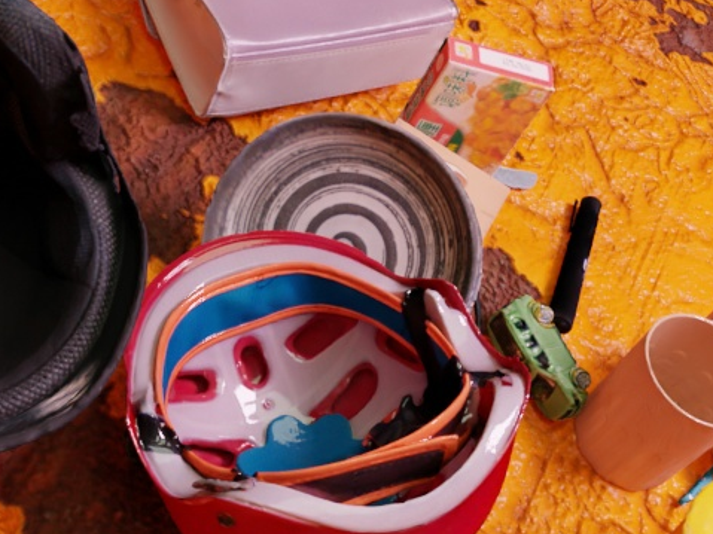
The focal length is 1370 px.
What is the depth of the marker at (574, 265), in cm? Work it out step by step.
Edges: (590, 195), (559, 331)
Real size across the line of sight ≈ 10.4 cm
Apparent size = √((590 − 559)² + (331 − 195)²) = 139 px
Distance from the camera = focal length × real size / apparent size = 1370 × 10.4 / 139 = 102.5 cm
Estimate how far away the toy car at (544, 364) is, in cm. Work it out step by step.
Edges: (507, 303), (577, 413)
Real size across the line of sight ≈ 8.9 cm
Apparent size = √((577 − 507)² + (413 − 303)²) = 130 px
Distance from the camera = focal length × real size / apparent size = 1370 × 8.9 / 130 = 93.8 cm
